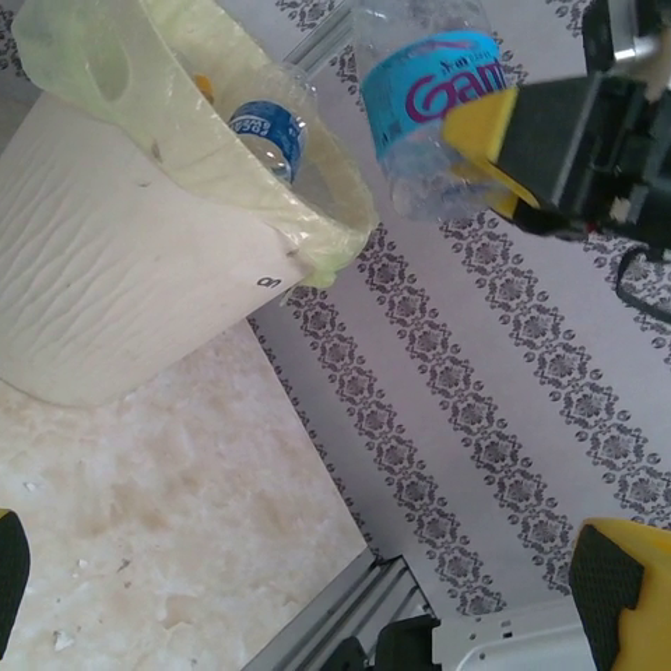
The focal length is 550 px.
Would rotating the camera to the right push the bin near (122, 238) further from the centre of view? yes
Turning the photo upside down by spinning it 180 degrees, on which side would the bin near (122, 238) appear, left or right? right
